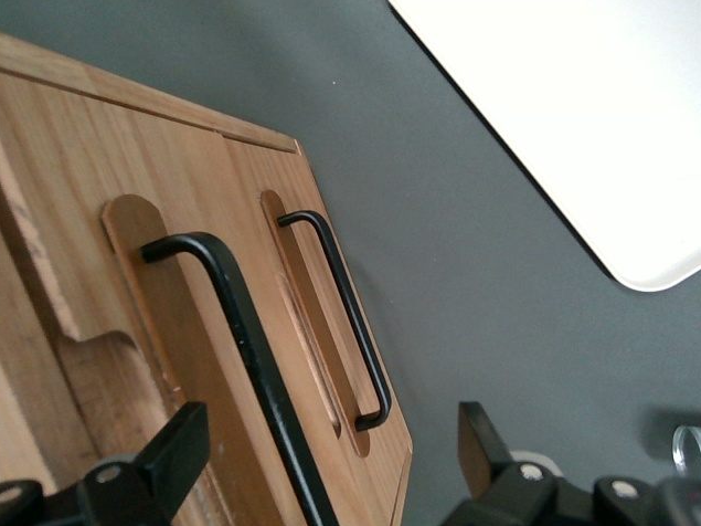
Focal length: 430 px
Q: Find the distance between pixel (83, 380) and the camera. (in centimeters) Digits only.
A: 13.1
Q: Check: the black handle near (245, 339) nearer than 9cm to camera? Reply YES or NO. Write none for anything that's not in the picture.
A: NO
